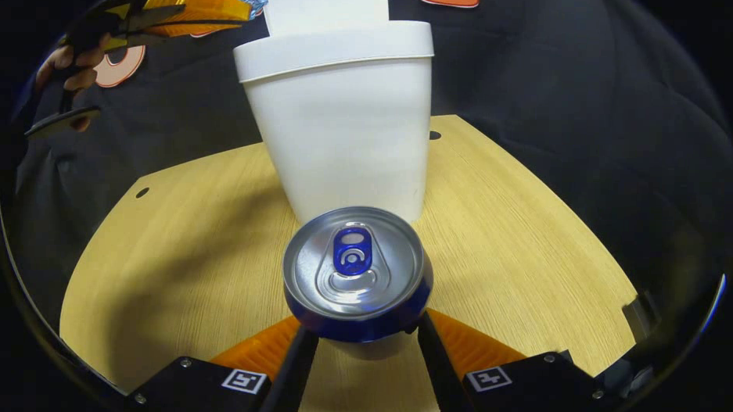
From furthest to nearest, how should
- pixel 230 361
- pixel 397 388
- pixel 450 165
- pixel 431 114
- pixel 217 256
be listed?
pixel 431 114 → pixel 450 165 → pixel 217 256 → pixel 397 388 → pixel 230 361

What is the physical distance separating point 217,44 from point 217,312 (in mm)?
593

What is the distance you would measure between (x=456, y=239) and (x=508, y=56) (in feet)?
1.93

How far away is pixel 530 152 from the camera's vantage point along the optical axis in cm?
60.6

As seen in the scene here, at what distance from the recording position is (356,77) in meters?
0.20

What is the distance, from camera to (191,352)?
7.59 inches

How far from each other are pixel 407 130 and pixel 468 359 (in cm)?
23.6

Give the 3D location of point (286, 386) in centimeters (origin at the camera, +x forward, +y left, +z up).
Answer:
(7.0, 3.1, -8.1)

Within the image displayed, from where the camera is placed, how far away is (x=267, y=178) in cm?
47.9

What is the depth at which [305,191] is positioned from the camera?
0.941 feet

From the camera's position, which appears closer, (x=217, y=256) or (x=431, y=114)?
(x=217, y=256)

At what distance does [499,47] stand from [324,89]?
588mm

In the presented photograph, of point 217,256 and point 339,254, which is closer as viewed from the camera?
point 339,254

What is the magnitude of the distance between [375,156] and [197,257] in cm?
32.0

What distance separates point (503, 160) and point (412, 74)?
0.32 m

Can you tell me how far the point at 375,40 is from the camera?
171 mm

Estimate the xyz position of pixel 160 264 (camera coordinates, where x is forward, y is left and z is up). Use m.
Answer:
(0.311, 0.354, -0.114)

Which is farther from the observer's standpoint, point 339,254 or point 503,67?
point 503,67

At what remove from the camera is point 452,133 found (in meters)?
0.55

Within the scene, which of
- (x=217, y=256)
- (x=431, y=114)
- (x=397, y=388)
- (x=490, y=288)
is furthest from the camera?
(x=431, y=114)

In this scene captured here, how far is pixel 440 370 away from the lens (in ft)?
0.27

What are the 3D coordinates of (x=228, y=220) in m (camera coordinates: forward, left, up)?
(0.387, 0.238, -0.027)

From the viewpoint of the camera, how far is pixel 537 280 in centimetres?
23.6
